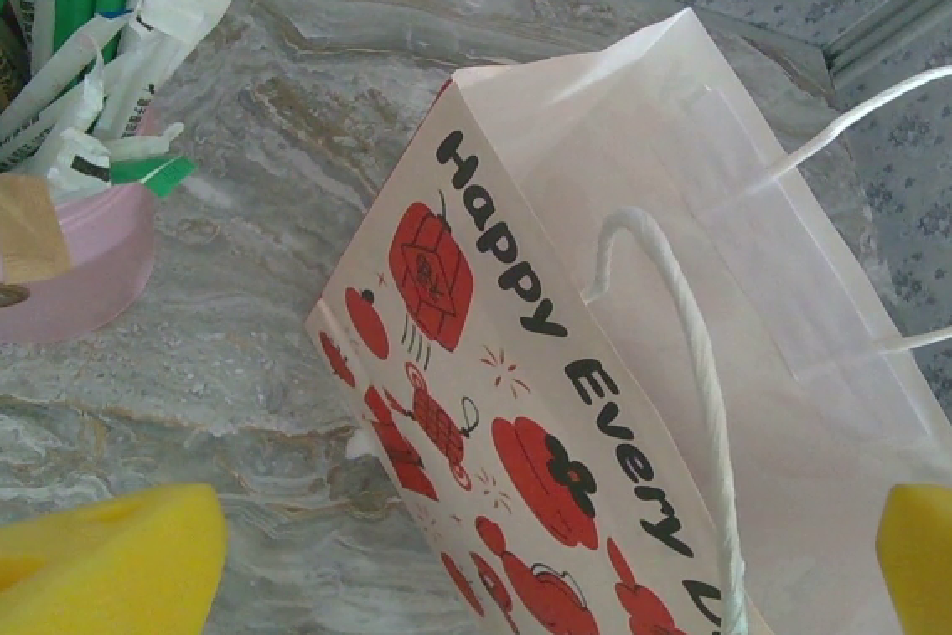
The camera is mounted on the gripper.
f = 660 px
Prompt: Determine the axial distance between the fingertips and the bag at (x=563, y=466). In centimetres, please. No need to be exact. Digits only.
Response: 10

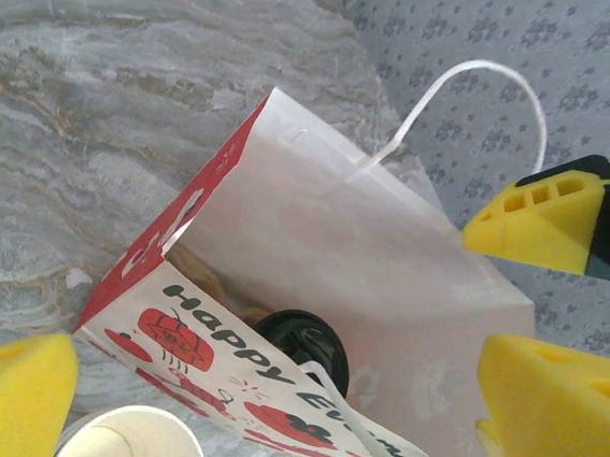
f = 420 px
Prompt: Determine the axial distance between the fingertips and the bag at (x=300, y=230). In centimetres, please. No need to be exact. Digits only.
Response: 20

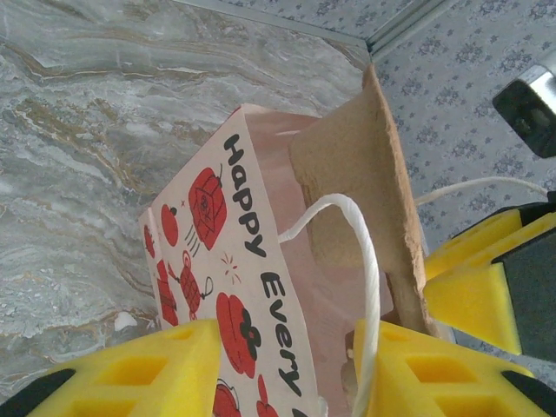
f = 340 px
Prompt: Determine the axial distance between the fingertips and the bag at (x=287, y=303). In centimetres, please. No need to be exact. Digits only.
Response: 7

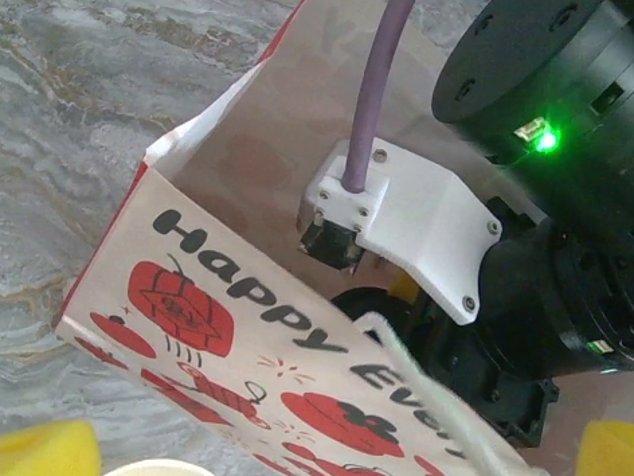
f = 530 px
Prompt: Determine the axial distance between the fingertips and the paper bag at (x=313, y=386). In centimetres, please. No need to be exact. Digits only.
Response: 9

